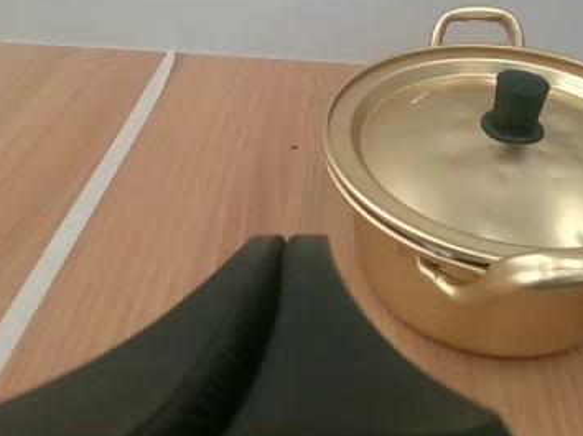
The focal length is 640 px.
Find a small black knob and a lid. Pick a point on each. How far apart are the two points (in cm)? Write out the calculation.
Small black knob: at (513, 124), depth ≈ 28.2 cm
Lid: at (488, 150), depth ≈ 27.7 cm
Gap in the image plane ≈ 1.6 cm
Depth gap = 28.2 - 27.7 = 0.5 cm
Straight-line distance = sqrt(gap in the image plane^2 + depth gap^2) = sqrt(1.6^2 + 0.5^2) = 1.7 cm
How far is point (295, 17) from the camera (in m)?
0.486
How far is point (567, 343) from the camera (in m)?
0.271
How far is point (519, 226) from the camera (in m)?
0.244
